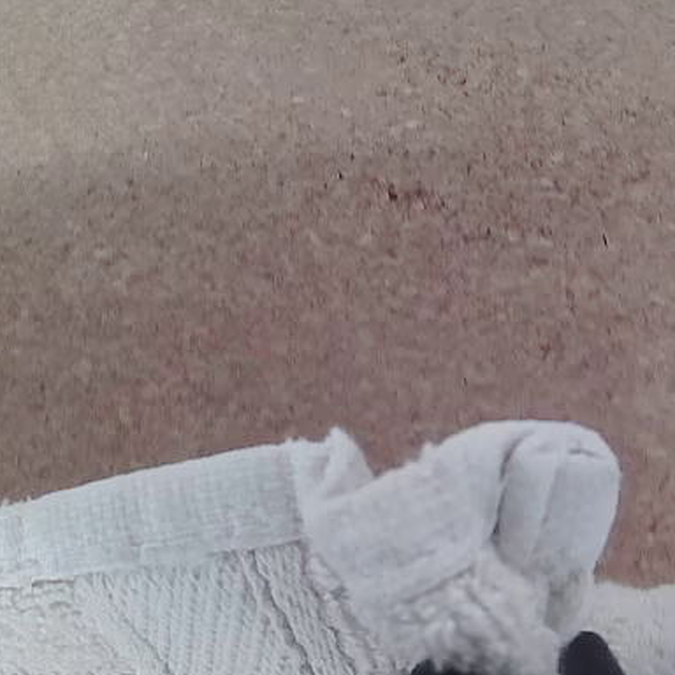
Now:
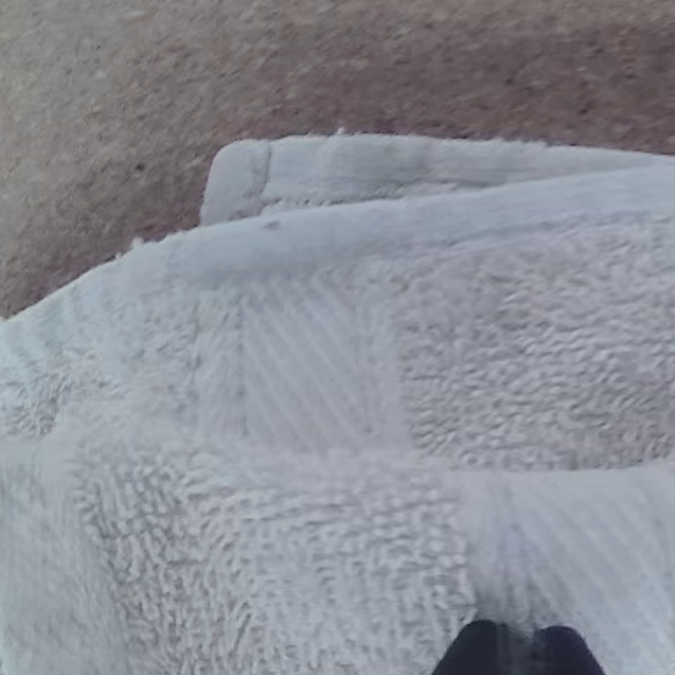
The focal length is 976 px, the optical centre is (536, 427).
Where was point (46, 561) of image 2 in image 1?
out of view
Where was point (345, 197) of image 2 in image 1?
out of view
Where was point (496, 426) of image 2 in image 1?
out of view
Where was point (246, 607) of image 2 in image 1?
out of view
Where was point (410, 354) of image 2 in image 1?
out of view
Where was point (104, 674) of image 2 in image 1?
out of view
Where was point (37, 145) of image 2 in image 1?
out of view
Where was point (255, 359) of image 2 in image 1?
out of view
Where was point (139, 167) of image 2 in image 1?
out of view
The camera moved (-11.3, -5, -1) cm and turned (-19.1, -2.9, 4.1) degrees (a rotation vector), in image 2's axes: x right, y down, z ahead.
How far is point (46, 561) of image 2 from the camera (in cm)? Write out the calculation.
Same point in image 1: out of view, so can't triangulate
Depth by eye ≈ 13.0 cm
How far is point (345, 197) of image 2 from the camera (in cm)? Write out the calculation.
Same point in image 1: out of view, so can't triangulate
Depth by eye ≈ 13.7 cm
